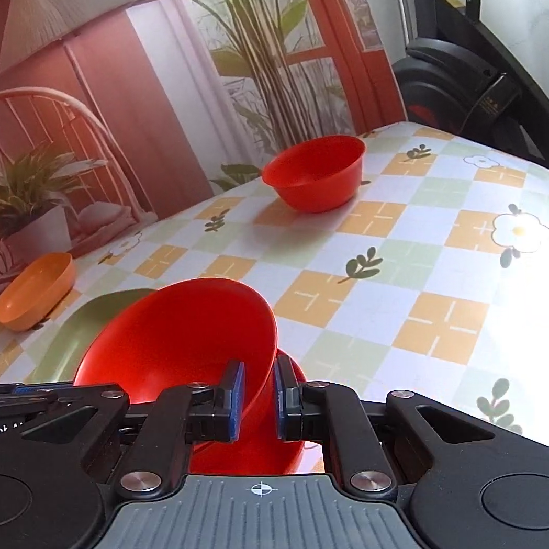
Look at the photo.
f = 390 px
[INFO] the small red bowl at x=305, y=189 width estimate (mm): 94
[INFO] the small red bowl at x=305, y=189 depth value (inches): 15.0
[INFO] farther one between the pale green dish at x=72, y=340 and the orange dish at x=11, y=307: orange dish
